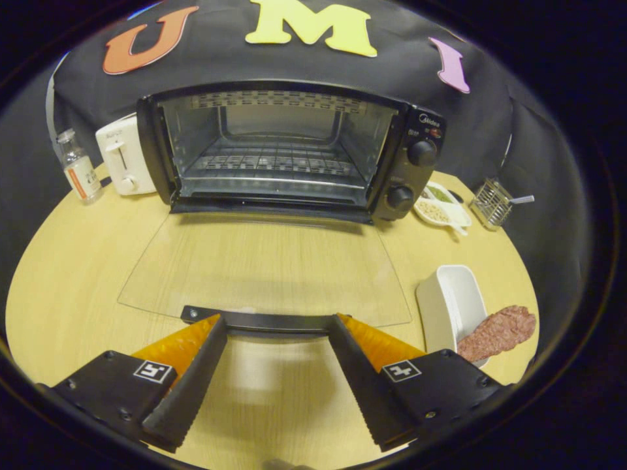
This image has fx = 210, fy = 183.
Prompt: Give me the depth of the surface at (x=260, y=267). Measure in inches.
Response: Depth: 8.6 inches.

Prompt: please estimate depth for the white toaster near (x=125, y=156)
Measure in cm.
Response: That's 20.3 centimetres.

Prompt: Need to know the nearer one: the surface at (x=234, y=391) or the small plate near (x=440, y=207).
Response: The surface at (x=234, y=391).

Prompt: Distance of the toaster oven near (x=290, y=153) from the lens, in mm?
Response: Roughly 357 millimetres.

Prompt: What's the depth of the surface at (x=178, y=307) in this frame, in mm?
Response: About 163 millimetres.

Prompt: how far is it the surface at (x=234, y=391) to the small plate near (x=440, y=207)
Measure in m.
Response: I get 0.452 metres.

